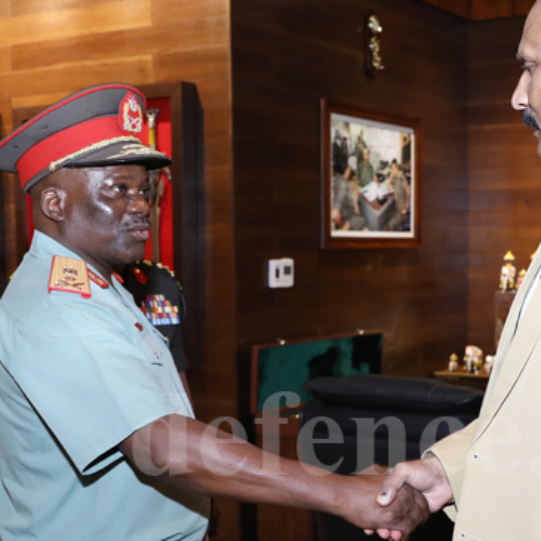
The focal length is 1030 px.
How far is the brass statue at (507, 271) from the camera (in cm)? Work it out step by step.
Edge pixels: (510, 250), (507, 291)
True span ≈ 24.1 cm
Span in pixels = √((510 - 507)² + (291 - 250)²) = 41 px
Distance = focal length · true span / span in pixels = 1030 · 24.1 / 41 = 605.4 cm
